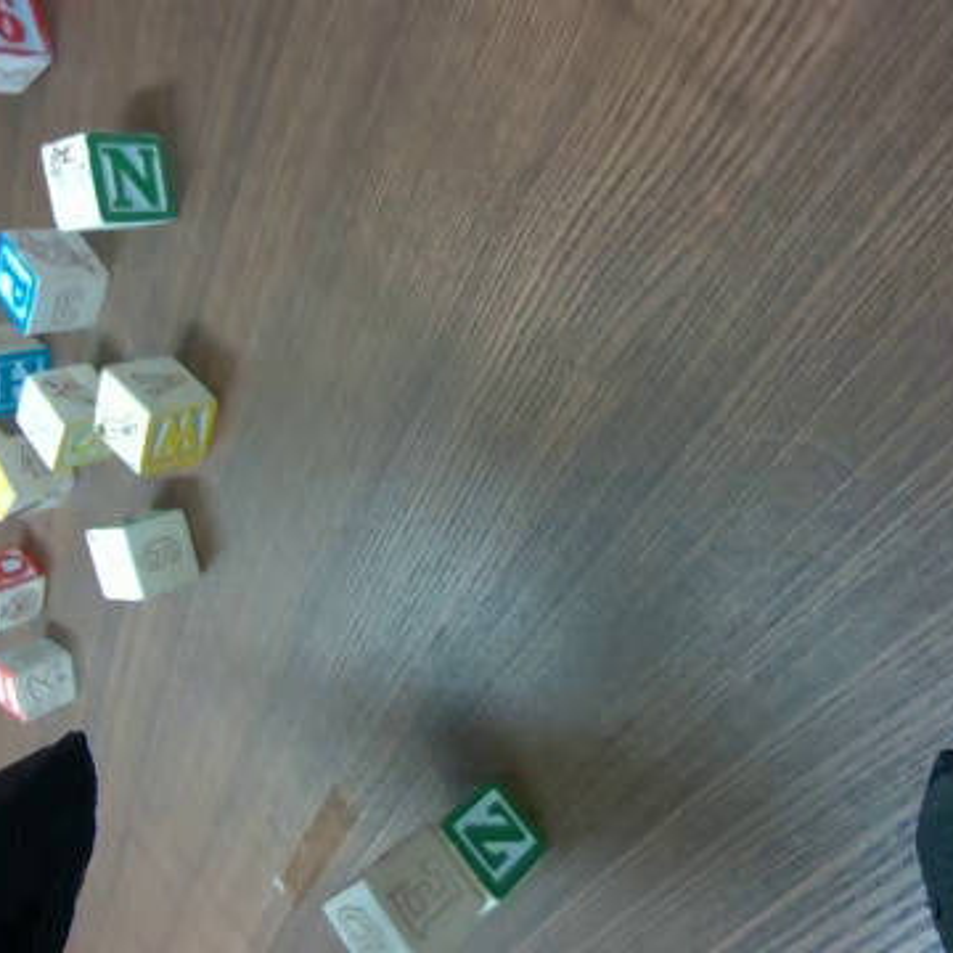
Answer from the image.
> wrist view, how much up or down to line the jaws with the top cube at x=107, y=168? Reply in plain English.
That's 1.8 inches up, gripper frame.
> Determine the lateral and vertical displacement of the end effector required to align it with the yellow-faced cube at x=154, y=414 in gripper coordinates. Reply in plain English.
Go 5.0 inches left and 1.4 inches down.
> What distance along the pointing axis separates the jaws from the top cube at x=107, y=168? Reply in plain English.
9.2 inches along the approach axis.
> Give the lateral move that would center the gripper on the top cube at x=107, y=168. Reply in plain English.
5.4 inches left.
